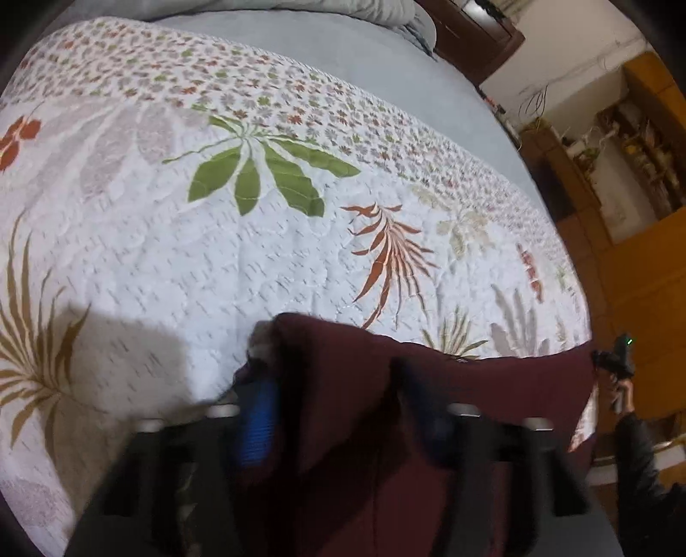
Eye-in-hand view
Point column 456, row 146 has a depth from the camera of 356 millimeters.
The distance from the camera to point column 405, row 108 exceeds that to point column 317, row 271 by 171 millimeters.
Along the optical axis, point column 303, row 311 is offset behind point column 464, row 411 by 56 millimeters.
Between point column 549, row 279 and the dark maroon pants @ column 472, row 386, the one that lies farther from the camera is point column 549, row 279.
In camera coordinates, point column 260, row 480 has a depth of 82 millimeters.
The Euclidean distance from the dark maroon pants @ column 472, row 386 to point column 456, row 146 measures 383 millimeters.
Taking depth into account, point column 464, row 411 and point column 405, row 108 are 402 millimeters apart.
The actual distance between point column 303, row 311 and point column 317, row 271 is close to 26 millimeters.
